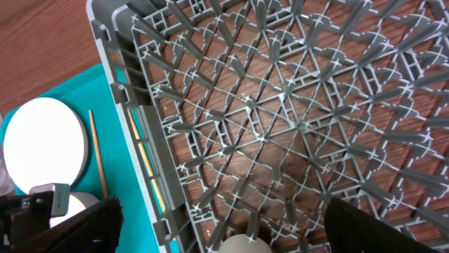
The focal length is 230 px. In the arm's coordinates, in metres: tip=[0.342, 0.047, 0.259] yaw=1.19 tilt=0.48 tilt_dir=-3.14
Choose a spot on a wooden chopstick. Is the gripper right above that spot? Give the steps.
Wooden chopstick: pixel (91, 113)
Where the gripper would land: (256, 151)
Error right in the picture ≈ -0.303 m
Error up in the picture ≈ 0.061 m
Picture right, in the arm's axes = (cos(yaw), sin(yaw)) = (cos(1.19), sin(1.19)) = (0.372, 0.928)
Picture up, in the arm's axes = (-sin(yaw), cos(yaw)) = (-0.928, 0.372)
Move = error right × picture right + error up × picture up = -0.303 × (0.372, 0.928) + 0.061 × (-0.928, 0.372) = (-0.169, -0.258) m
Target = tip + move = (0.342, 0.047) + (-0.169, -0.258) = (0.173, -0.211) m
Distance to move = √((-0.169)² + (-0.258)²) = 0.308 m
Lined up (within 0.02 m)? 0.308 ≥ 0.02, so no
